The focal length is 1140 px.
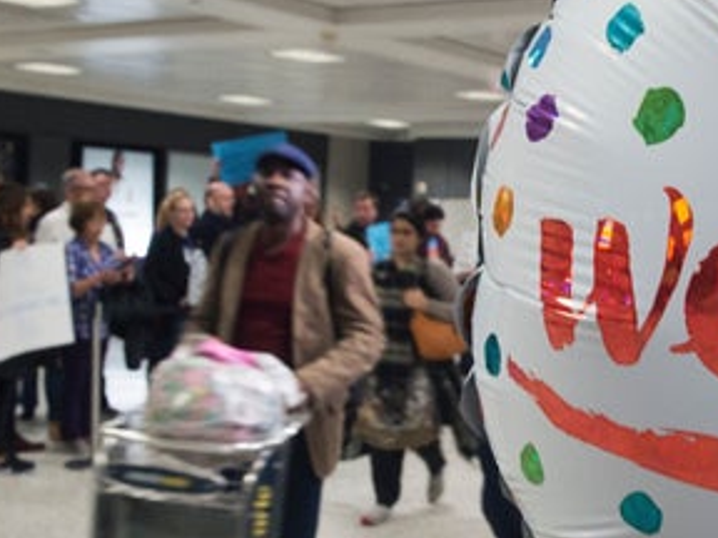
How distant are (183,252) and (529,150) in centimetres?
589

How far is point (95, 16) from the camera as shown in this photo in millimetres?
11350

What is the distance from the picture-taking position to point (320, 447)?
2.86 meters

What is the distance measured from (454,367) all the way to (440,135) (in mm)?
15755

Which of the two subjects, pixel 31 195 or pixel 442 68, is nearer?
pixel 31 195

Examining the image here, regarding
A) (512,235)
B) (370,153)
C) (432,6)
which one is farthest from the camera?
(370,153)

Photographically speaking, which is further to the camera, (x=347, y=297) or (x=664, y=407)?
(x=347, y=297)

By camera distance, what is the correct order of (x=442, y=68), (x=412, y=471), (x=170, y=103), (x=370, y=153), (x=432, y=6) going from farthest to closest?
(x=370, y=153) → (x=170, y=103) → (x=442, y=68) → (x=432, y=6) → (x=412, y=471)

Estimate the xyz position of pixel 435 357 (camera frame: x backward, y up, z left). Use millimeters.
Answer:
(-4808, -373, -322)

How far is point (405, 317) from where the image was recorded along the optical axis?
4.89m

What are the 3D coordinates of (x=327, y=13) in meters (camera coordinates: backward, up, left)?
(-10.43, 2.26, 0.24)

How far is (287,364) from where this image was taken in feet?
9.65

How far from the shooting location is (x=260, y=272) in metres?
2.98

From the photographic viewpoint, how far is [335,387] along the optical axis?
279 centimetres

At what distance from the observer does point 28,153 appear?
17.1 m

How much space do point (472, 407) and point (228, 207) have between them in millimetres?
5849

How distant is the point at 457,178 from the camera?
19979 mm

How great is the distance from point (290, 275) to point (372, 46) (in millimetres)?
8652

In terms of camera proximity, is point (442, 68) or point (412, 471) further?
point (442, 68)

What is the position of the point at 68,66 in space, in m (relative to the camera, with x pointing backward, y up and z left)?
(-14.63, 2.42, 3.39)

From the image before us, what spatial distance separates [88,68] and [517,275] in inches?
574

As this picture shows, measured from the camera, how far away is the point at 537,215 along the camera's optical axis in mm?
719

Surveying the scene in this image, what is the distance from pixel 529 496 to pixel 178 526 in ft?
6.26
